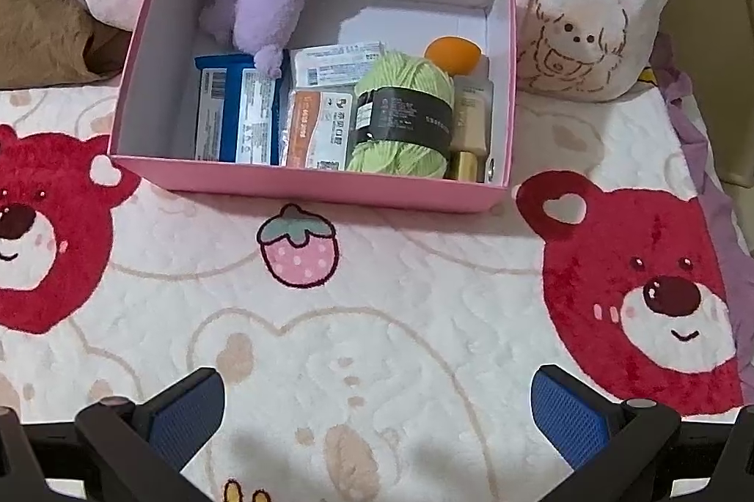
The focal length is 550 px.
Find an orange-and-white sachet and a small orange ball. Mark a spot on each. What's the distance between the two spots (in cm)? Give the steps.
Orange-and-white sachet: pixel (320, 132), depth ≈ 40.7 cm
Small orange ball: pixel (452, 53), depth ≈ 41.3 cm
Gap in the image plane ≈ 12.4 cm
Depth gap = 41.3 - 40.7 = 0.6 cm
Total distance = sqrt(gap in the image plane^2 + depth gap^2) = sqrt(12.4^2 + 0.6^2) = 12.4 cm
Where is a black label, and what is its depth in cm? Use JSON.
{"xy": [402, 109], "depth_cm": 37.0}
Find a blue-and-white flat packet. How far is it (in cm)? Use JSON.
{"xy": [238, 109], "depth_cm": 42.2}
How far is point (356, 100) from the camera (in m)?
0.408
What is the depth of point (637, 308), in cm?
37.5
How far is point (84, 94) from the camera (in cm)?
47.4
